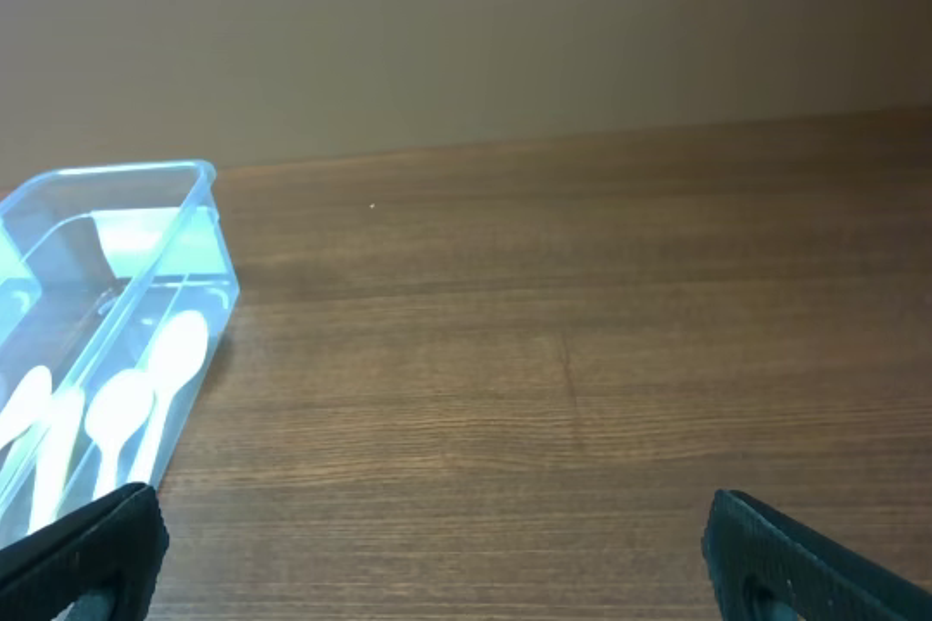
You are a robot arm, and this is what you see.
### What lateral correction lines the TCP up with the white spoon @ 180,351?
left: 163 mm

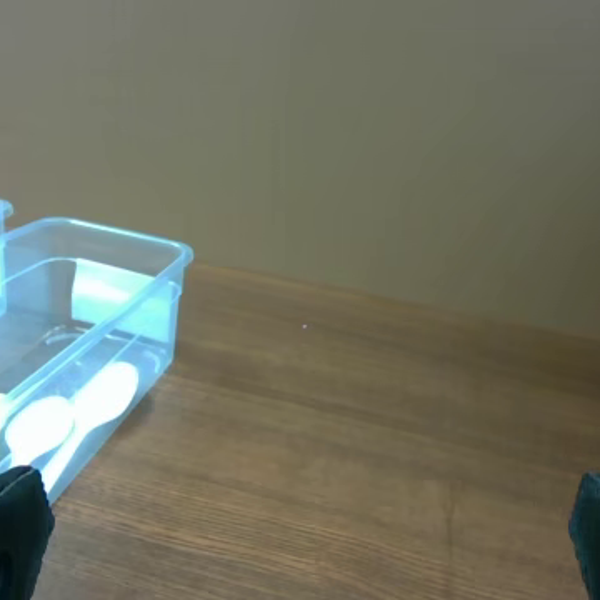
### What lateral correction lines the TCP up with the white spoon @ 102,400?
left: 145 mm

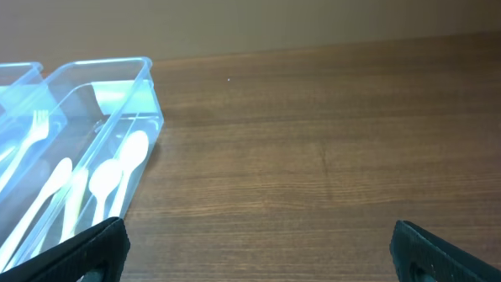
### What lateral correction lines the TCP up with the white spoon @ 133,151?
left: 166 mm

